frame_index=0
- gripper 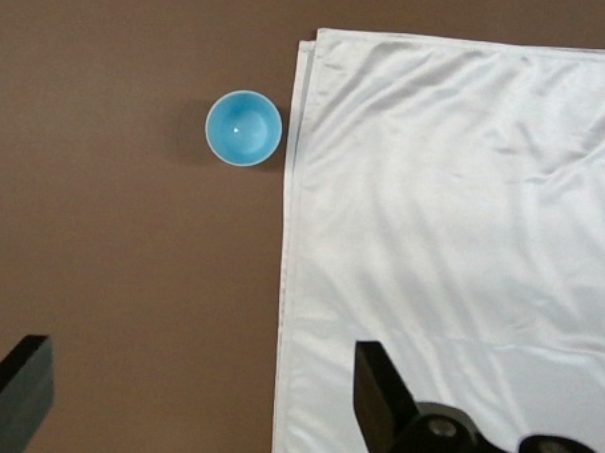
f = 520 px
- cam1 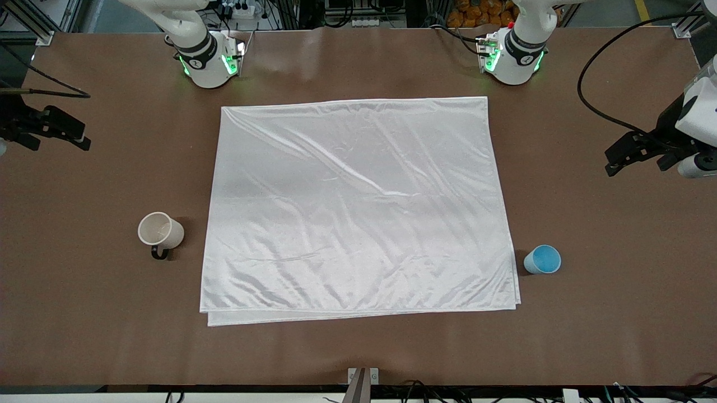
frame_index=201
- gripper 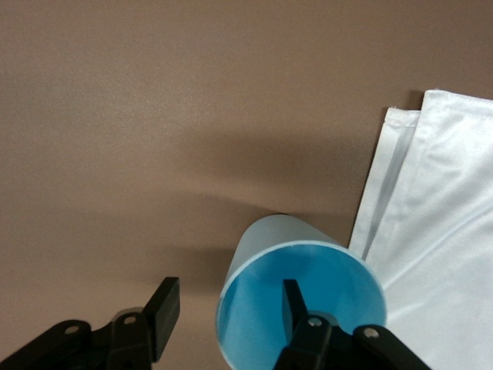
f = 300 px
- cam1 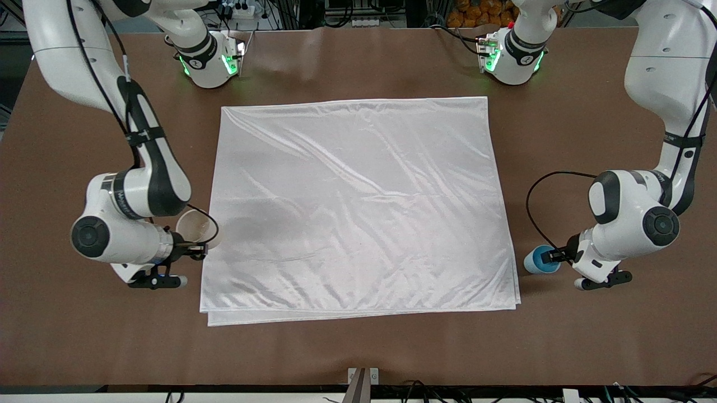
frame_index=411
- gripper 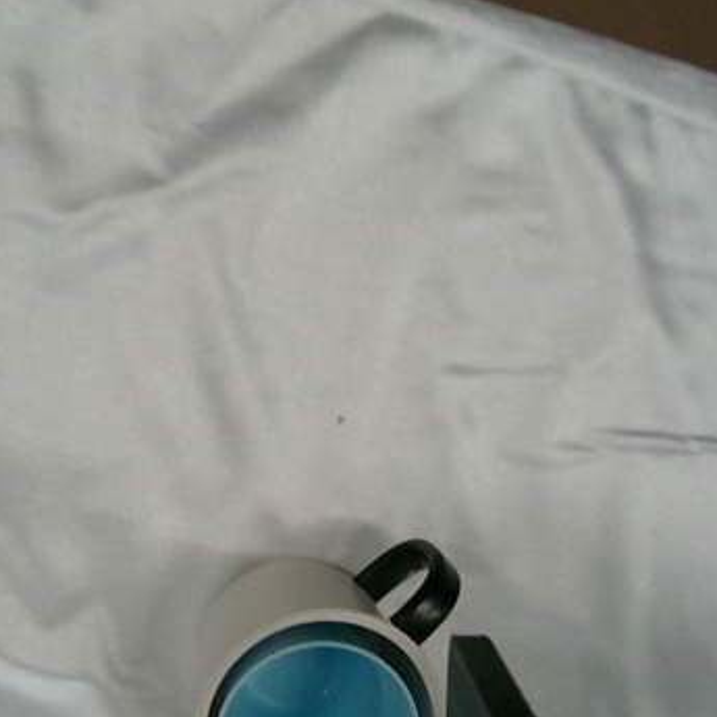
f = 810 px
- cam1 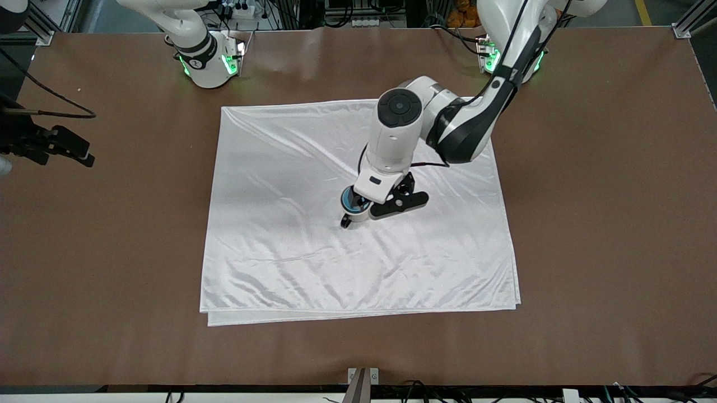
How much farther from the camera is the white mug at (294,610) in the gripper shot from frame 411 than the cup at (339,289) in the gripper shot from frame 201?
0.126 meters
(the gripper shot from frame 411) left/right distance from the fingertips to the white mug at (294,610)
0.021 meters right
